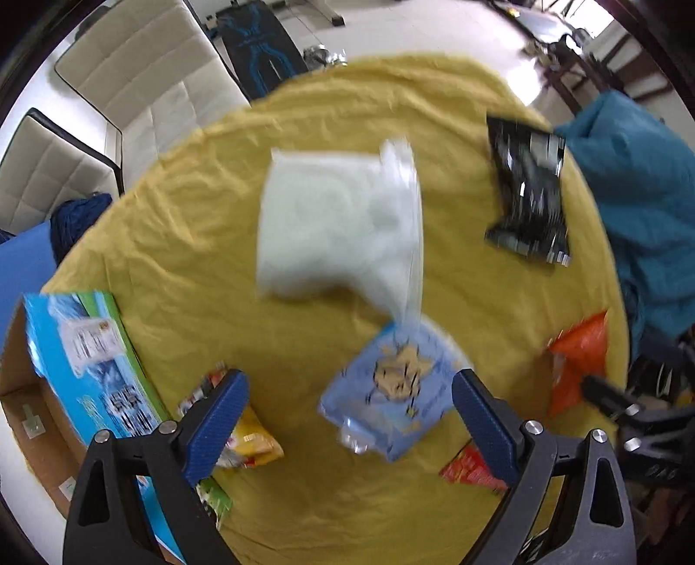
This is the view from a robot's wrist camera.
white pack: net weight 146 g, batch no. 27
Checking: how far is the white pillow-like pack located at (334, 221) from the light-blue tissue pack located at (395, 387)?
About 4.3 in
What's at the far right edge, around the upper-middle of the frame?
It's a bunched-up piece of teal fabric.
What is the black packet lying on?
The yellow cloth.
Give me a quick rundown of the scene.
A gripper's dark jaws reach in over a surface draped in yellow cloth, with assorted packets spread across it. There's an open cardboard box on the left, and pale quilted chairs and a tiled floor in the background. Some teal fabric is visible on the right.
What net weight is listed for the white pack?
The white pack's net weight is listed as 146 g.
